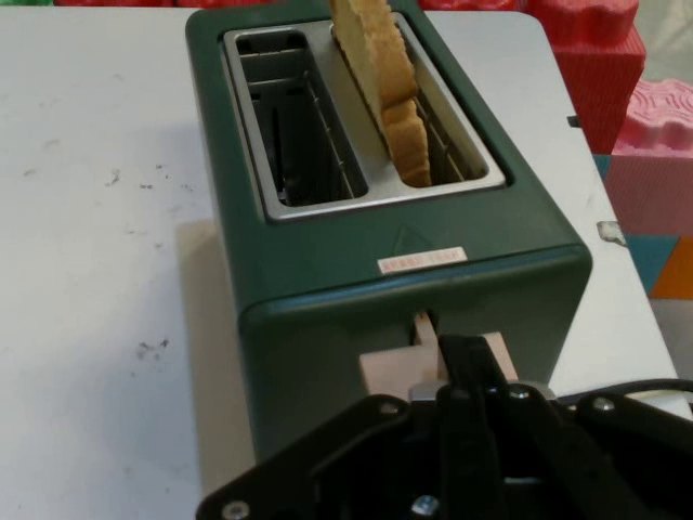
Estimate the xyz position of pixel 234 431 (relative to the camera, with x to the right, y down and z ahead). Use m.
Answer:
(-0.064, 0.098, 0.374)

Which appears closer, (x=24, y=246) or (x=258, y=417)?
(x=258, y=417)

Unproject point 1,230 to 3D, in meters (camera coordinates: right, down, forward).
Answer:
(-0.255, -0.021, 0.488)

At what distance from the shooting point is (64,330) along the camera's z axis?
424 mm

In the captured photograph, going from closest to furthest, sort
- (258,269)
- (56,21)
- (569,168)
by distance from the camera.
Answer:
(258,269) < (569,168) < (56,21)

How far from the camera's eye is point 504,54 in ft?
2.141

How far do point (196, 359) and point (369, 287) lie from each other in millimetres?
216

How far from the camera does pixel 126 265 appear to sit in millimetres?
463

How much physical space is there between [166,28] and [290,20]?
0.400m

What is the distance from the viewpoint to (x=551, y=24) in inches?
33.04

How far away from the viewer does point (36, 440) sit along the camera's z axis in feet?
1.221

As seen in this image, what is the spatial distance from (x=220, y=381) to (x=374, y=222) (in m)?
0.195

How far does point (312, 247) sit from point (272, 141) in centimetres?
16.2

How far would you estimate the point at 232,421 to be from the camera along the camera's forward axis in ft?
1.242

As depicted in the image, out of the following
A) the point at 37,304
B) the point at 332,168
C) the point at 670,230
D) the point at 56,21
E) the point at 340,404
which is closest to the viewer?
the point at 340,404

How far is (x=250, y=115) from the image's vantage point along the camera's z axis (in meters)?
0.297

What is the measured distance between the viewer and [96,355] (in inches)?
16.18

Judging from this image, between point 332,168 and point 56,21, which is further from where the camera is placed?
point 56,21

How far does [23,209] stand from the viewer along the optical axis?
503 millimetres

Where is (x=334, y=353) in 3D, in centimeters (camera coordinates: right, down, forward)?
(-0.5, 3.4, 23.6)

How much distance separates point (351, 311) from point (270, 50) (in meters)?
0.182

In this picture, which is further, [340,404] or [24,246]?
[24,246]

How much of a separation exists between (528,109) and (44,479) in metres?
0.473
